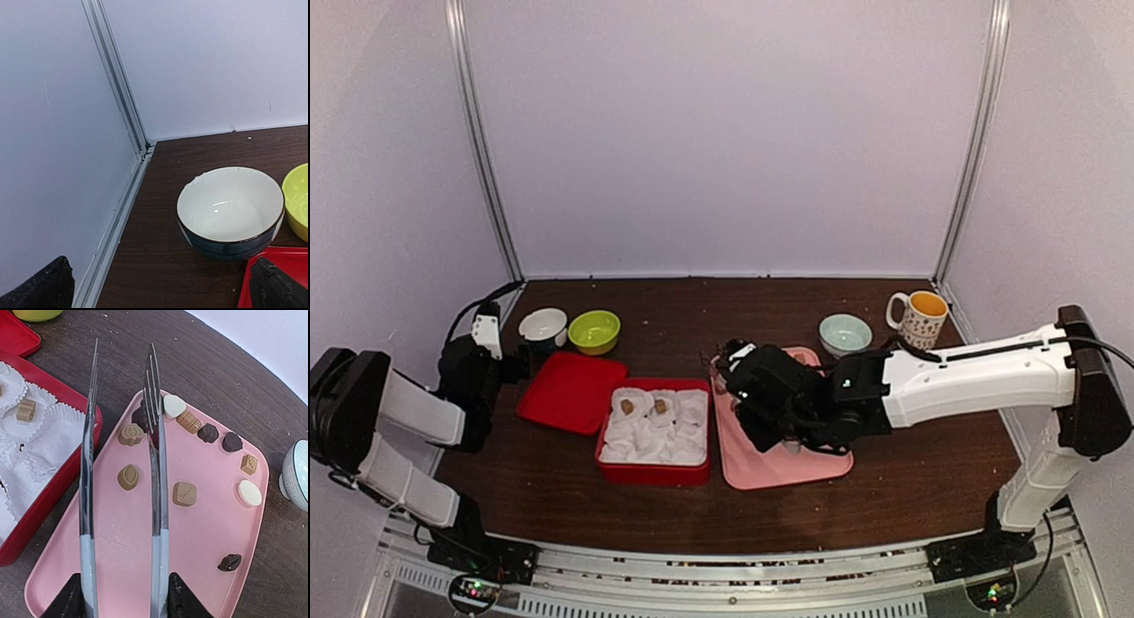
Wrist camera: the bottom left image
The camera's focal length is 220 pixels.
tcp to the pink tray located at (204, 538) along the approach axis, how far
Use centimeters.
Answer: 11.7 cm forward.
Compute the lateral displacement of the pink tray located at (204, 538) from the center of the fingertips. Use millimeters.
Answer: Approximately 92 mm to the right.
